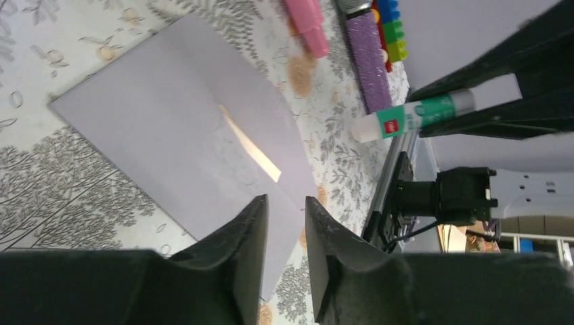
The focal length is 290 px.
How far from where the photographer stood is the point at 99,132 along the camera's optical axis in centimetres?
16.7

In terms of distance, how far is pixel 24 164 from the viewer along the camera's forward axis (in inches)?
5.56

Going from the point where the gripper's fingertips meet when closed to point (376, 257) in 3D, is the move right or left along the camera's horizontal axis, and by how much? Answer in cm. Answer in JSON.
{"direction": "right", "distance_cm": 2.4}

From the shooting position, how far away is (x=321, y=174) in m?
0.35

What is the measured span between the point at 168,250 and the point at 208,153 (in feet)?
0.25

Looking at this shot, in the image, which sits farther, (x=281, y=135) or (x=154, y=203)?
(x=281, y=135)

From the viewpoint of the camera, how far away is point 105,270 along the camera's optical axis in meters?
0.03

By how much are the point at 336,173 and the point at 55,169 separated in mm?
294

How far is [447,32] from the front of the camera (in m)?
0.59

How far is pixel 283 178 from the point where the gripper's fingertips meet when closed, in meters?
0.14

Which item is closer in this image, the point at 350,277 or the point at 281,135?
the point at 350,277

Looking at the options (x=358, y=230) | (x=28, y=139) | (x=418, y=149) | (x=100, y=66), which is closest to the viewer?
(x=28, y=139)

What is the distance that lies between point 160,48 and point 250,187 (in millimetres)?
128

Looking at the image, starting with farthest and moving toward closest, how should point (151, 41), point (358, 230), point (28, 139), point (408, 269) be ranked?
point (358, 230) → point (151, 41) → point (28, 139) → point (408, 269)

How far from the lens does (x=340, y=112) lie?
0.40 m

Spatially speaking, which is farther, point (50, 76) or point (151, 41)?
point (151, 41)

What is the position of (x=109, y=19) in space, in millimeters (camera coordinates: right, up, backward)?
(-110, 89, -176)

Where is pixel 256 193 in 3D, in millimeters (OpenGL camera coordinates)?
(-29, -25, -262)

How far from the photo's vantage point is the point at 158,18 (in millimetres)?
202

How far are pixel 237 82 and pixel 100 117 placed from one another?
0.383ft

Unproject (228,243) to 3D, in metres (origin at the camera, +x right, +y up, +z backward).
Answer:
(-0.017, -0.023, -0.085)

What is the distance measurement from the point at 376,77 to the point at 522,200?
0.868 ft

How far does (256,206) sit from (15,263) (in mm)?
92

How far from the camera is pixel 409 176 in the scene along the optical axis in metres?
0.58

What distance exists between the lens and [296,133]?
0.31 m

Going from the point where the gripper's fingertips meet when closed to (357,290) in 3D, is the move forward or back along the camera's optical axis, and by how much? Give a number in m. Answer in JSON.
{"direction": "back", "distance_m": 0.102}

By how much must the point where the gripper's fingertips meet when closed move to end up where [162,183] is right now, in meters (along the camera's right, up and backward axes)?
(-0.082, 0.006, -0.046)
